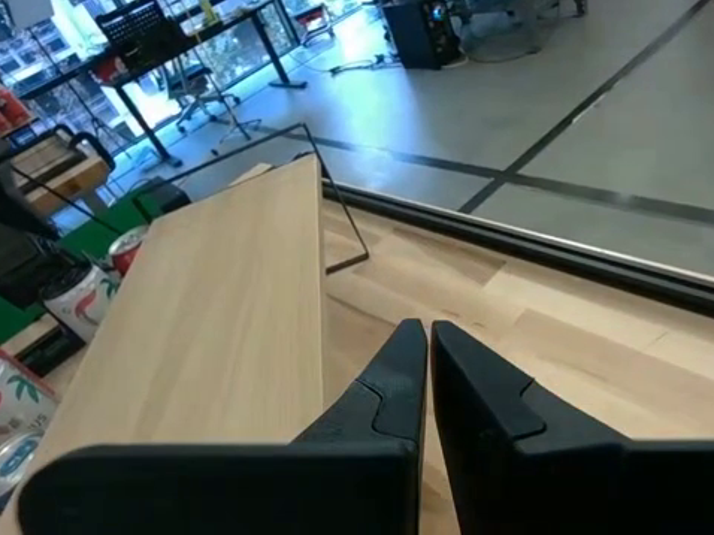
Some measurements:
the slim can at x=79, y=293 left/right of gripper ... left
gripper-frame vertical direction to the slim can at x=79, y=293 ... down
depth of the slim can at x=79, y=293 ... 0.415 meters
